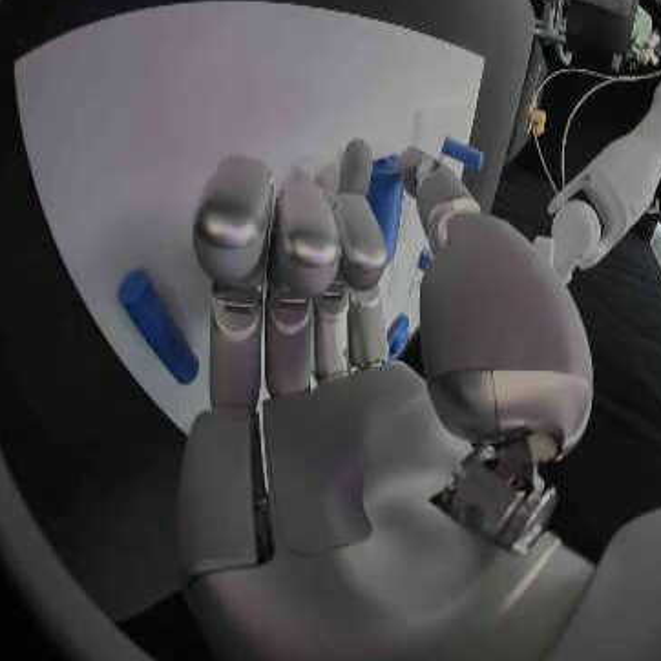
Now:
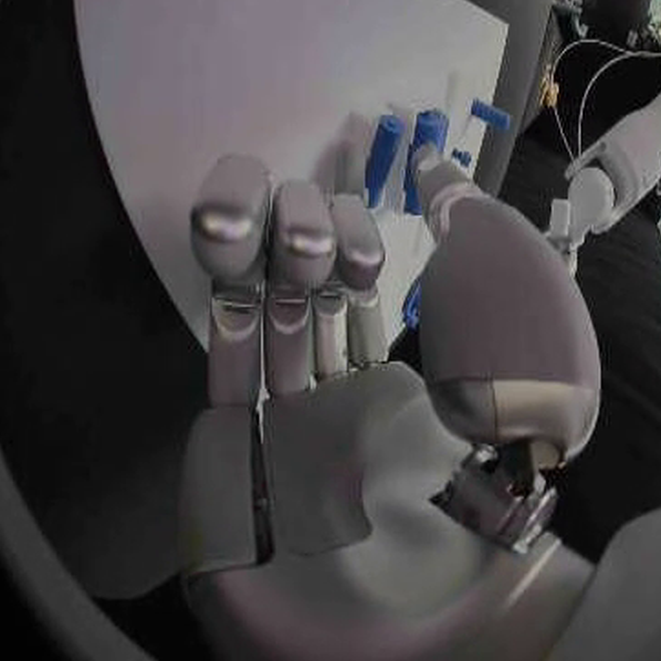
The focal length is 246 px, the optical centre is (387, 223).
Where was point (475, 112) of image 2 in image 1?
[447, 151]
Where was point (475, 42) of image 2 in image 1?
[446, 80]
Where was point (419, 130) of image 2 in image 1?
[376, 179]
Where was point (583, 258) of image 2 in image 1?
[573, 285]
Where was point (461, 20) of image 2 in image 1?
[428, 58]
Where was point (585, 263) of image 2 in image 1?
[575, 290]
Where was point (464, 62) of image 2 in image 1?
[434, 101]
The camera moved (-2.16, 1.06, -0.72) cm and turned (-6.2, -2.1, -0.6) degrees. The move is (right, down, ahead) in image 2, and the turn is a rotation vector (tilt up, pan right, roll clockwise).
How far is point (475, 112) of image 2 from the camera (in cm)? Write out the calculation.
In image 1: (447, 151)
Lens distortion: too large to triangulate
Depth by eye: about 24.8 cm
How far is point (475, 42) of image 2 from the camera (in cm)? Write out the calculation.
In image 1: (446, 80)
Lens distortion: too large to triangulate
Depth by eye: about 21.6 cm
